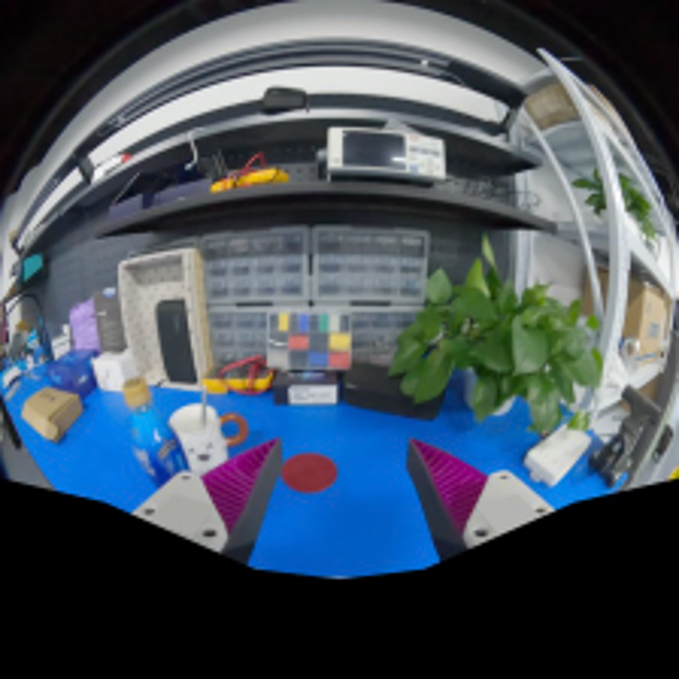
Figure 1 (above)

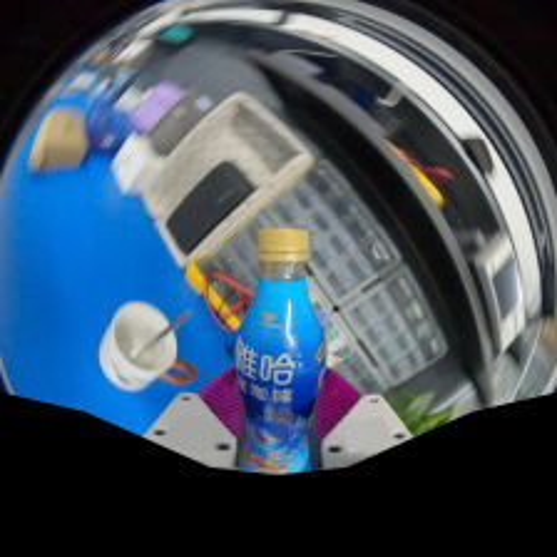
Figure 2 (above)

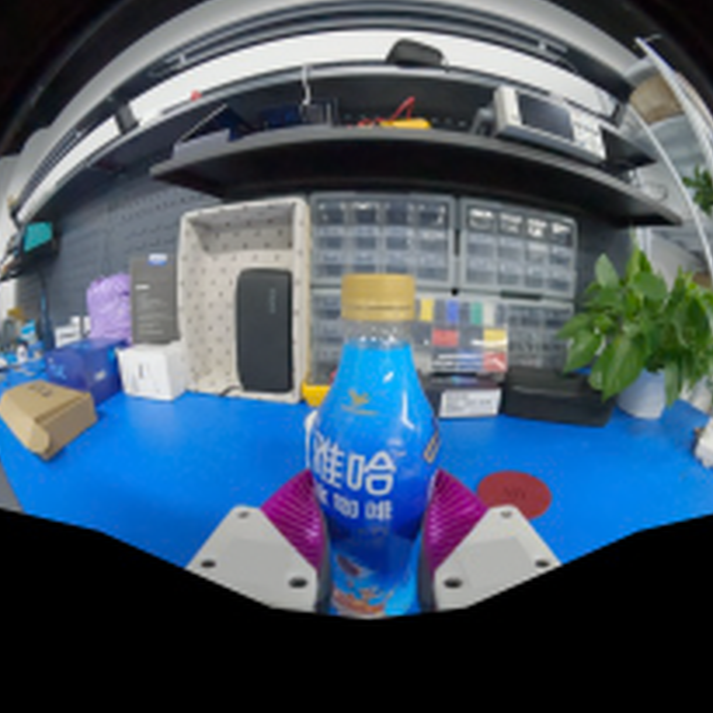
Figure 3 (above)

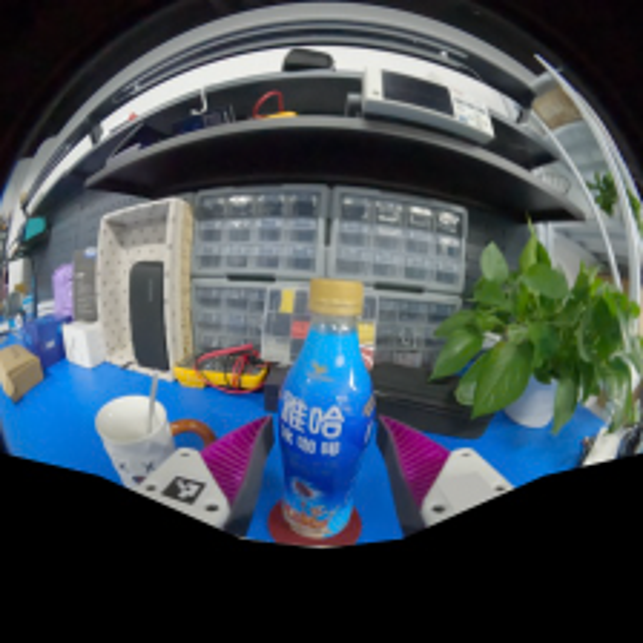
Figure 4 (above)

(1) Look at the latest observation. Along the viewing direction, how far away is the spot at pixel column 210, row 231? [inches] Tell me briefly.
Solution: Estimated at 17.8 in.
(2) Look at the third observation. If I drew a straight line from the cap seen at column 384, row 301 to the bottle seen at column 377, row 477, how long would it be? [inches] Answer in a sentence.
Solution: They're about 2.5 in apart.
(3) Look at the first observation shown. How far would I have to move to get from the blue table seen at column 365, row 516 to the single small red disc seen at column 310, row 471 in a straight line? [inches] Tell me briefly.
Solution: Just about 4.7 in.
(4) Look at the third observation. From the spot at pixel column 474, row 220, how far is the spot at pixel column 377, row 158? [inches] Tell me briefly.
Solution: Around 8.6 in.
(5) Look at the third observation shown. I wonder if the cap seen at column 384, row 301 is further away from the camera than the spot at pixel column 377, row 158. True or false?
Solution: False
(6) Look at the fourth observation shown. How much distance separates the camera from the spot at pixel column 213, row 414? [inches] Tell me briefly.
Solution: 13.5 in.
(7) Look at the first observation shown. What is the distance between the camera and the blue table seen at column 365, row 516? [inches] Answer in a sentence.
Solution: That's 11.9 in.
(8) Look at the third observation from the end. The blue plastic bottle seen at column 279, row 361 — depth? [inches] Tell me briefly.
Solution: Roughly 3.7 in.
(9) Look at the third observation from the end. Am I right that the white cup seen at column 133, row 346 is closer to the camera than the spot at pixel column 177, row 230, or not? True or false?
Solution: True
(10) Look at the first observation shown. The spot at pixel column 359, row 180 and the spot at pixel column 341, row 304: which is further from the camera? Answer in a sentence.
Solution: That's the spot at pixel column 341, row 304.
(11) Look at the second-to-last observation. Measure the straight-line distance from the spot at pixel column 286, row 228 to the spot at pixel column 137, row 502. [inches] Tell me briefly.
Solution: Looks like 20.2 in.
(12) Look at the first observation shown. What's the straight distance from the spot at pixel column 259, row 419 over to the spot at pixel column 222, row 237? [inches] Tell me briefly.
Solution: Around 17.2 in, point to point.
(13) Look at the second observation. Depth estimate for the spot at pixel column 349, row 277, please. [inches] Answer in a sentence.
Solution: It's roughly 17.8 in from the lens.
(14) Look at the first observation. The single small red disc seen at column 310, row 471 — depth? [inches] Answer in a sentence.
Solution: The depth is 15.0 in.
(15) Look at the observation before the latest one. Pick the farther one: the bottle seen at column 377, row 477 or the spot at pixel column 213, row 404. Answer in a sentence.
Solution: My answer is the spot at pixel column 213, row 404.
